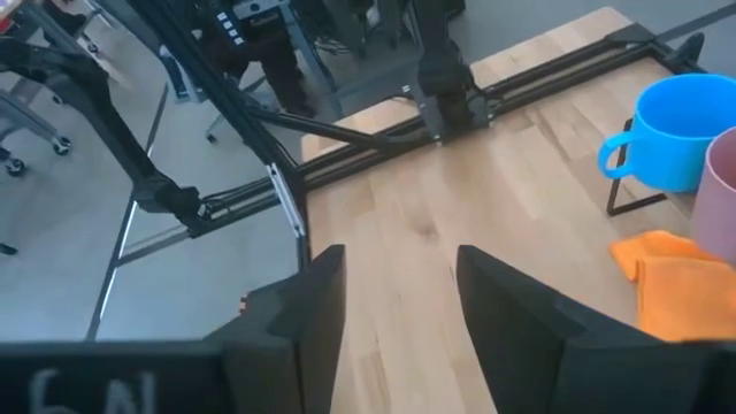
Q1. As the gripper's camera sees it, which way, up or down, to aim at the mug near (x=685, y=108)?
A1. up

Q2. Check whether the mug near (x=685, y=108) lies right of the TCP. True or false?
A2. True

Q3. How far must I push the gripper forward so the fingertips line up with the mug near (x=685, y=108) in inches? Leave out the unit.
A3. 11.5

